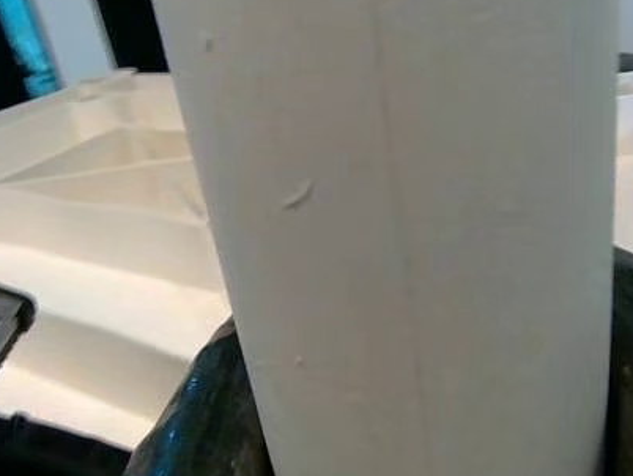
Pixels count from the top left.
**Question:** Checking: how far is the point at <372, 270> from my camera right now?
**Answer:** 2.1 in

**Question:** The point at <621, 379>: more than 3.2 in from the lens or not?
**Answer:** nope

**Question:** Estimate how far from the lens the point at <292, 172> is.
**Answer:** 2.1 in

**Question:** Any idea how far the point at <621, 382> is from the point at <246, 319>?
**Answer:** 1.4 in

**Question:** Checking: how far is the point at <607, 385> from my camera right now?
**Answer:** 2.3 in

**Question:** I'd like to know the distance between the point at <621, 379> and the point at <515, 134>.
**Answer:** 1.0 in

